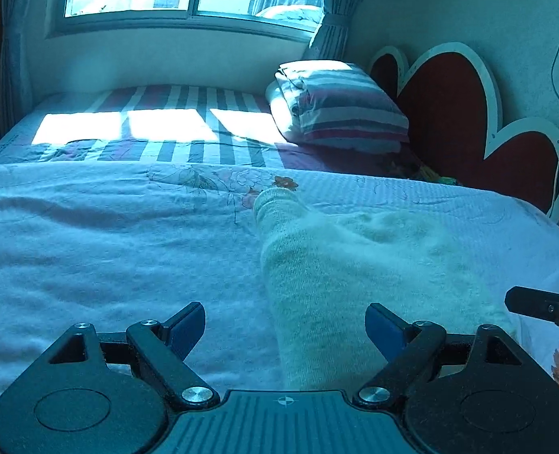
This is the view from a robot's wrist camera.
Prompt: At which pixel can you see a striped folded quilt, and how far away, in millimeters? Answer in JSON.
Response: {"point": [342, 101], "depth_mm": 1089}

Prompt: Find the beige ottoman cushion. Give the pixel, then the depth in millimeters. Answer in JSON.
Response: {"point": null, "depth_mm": null}

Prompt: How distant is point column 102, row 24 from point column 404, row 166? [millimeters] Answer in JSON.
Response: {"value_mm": 1753}

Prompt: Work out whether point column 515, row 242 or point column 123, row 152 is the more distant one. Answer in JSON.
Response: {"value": "point column 123, row 152"}

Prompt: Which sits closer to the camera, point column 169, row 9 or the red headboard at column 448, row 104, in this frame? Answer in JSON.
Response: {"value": "red headboard at column 448, row 104"}

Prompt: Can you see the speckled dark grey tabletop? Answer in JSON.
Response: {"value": false}

